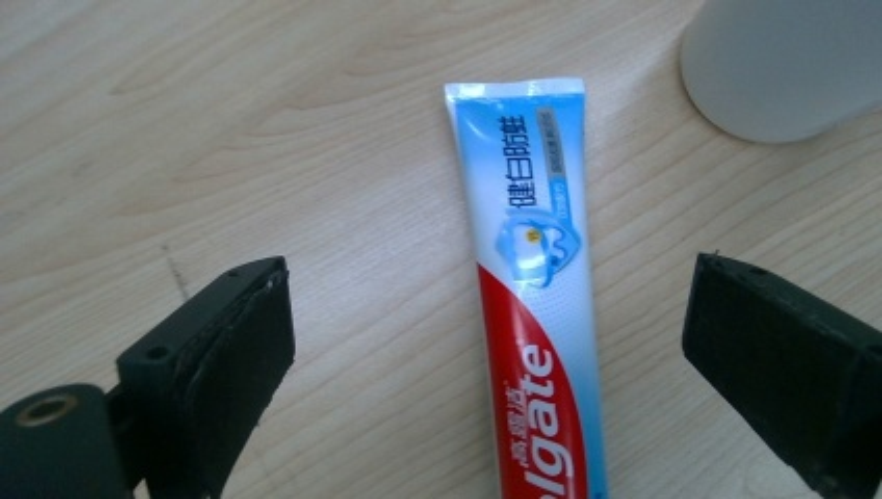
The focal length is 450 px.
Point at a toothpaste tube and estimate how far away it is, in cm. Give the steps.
Pixel: (519, 119)
Opposite edges: (480, 293), (590, 287)
Size in the image = √((590 − 480)² + (293 − 287)²) = 110 px
True size ≈ 4.1 cm
Distance from the camera = focal length × true size ÷ size in the image = 450 × 4.1 ÷ 110 = 16.8 cm
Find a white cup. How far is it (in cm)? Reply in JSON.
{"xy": [779, 57], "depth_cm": 14.0}
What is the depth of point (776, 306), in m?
0.073
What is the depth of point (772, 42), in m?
0.138
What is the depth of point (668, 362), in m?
0.181
